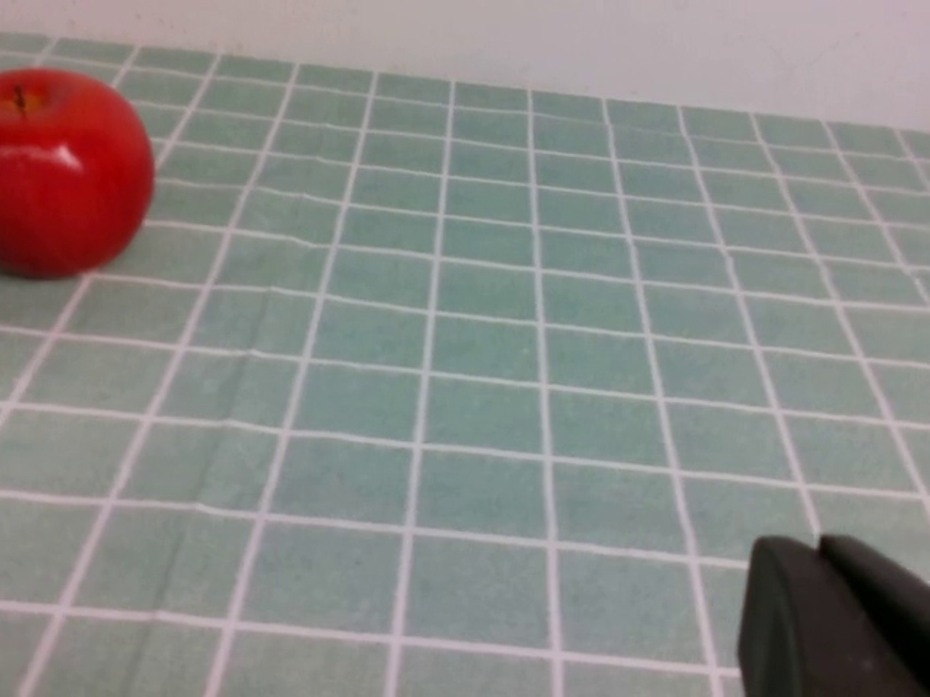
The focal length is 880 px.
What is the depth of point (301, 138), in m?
0.48
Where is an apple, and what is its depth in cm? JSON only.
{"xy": [64, 172], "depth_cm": 32.9}
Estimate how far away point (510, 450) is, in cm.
32.4
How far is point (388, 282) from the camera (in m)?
0.39
